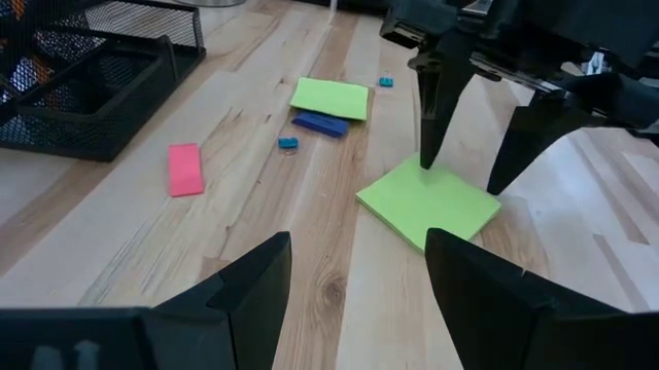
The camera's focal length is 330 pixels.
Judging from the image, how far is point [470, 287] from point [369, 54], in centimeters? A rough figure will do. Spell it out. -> Forty-three centimetres.
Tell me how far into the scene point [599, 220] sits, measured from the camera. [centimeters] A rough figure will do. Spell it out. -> Twenty-six centimetres.
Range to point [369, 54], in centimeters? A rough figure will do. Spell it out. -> Forty-six centimetres.
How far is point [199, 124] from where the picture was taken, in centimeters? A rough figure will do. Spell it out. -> Twenty-nine centimetres.
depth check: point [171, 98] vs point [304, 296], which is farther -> Point [171, 98].
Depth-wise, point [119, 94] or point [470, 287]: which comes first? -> Point [470, 287].
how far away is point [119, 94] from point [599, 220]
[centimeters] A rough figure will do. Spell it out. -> Thirty-eight centimetres.
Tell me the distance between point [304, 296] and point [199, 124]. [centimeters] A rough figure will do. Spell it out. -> Eighteen centimetres.
